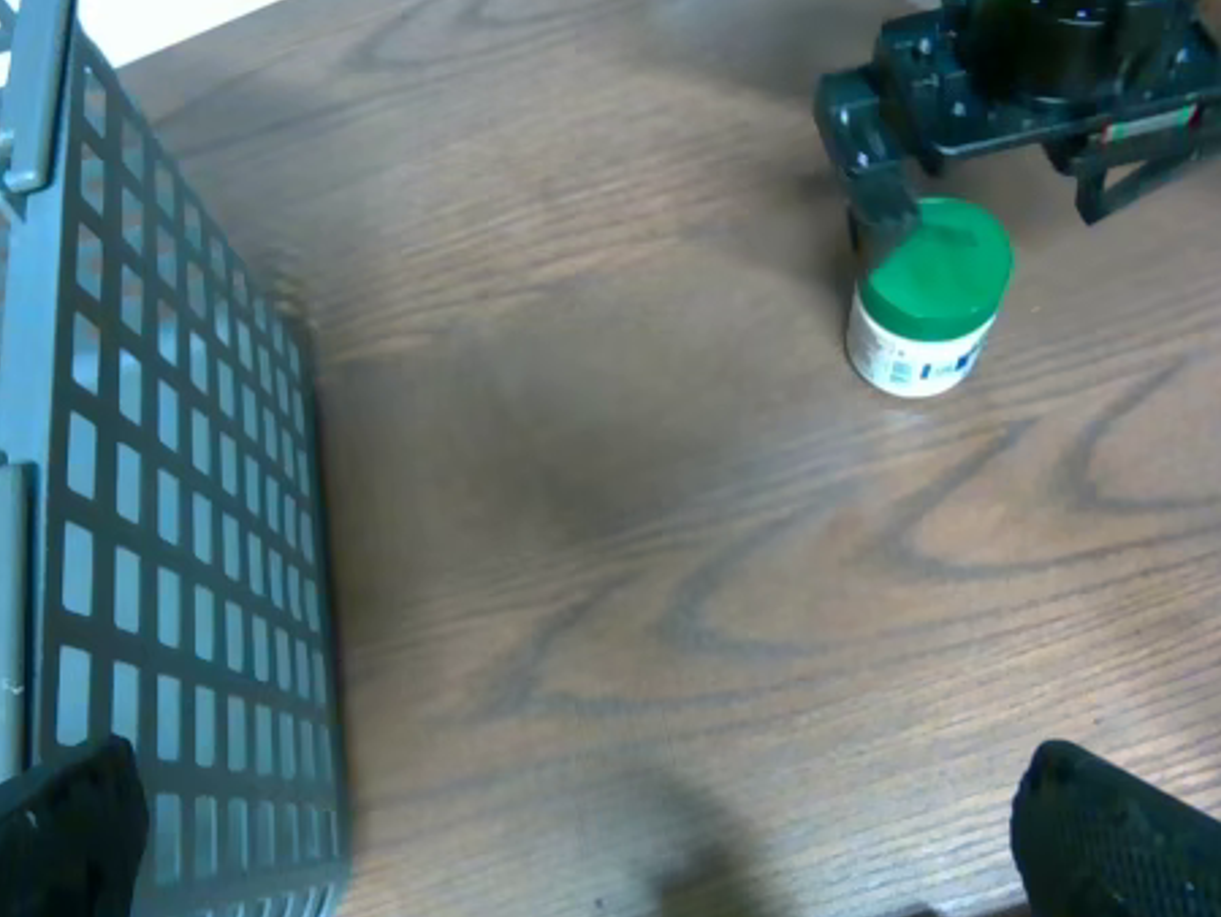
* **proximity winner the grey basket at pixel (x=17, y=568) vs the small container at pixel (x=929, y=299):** the grey basket
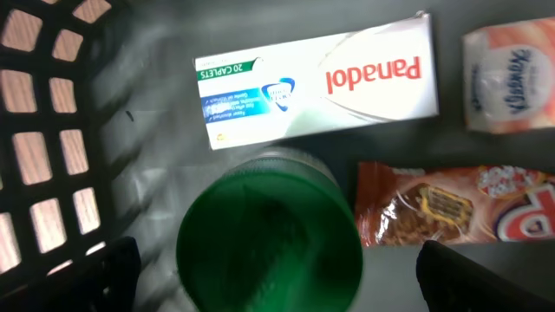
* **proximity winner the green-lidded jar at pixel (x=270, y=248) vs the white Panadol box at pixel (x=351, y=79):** the green-lidded jar
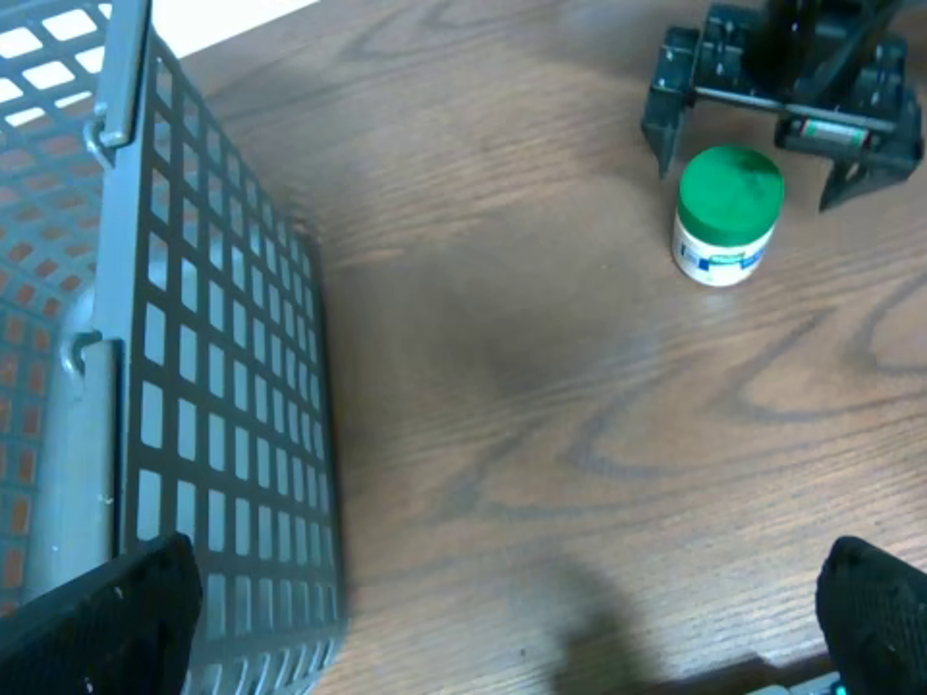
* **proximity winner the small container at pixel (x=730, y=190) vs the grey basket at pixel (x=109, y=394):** the grey basket
